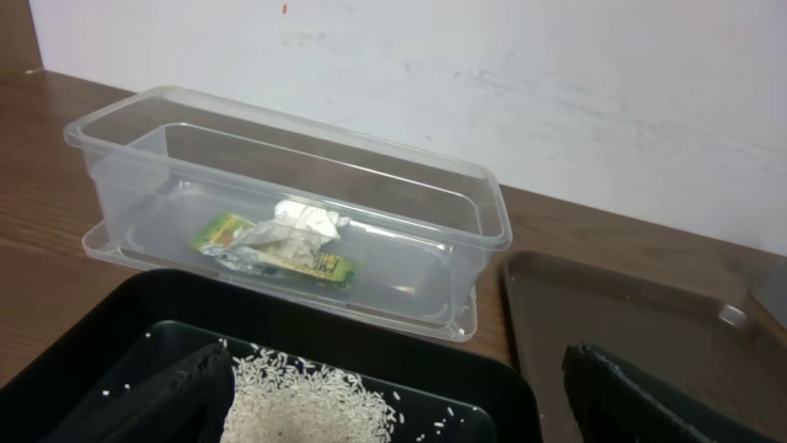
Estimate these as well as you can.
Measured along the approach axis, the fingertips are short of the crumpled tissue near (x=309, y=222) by 0.183 metres.
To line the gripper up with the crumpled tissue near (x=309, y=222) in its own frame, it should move 0.061 metres left and 0.053 metres down.
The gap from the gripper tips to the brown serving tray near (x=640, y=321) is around 0.408 metres.
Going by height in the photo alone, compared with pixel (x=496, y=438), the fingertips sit higher.
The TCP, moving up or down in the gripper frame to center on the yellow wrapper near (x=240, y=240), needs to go 0.074 metres down.
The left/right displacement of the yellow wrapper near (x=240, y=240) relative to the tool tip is 0.119 metres left.
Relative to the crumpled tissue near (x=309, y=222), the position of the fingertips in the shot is lower.
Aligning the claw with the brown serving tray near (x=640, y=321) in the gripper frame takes 0.251 metres right and 0.200 metres down.
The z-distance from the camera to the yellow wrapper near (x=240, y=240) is 0.304 metres.
